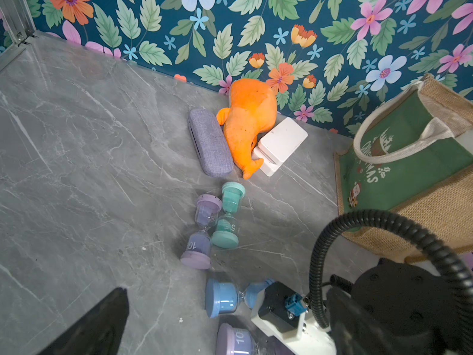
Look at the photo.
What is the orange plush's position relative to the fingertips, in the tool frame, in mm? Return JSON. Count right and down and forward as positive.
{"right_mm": 39, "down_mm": -8, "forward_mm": 367}

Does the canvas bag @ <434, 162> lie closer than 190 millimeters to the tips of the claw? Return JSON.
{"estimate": false}

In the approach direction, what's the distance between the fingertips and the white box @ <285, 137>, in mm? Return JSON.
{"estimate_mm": 378}

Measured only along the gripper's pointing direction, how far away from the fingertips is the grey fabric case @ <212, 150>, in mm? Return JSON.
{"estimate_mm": 304}

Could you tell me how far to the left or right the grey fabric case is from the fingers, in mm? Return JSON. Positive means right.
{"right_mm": -33}

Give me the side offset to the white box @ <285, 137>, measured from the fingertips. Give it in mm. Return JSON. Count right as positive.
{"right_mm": 122}

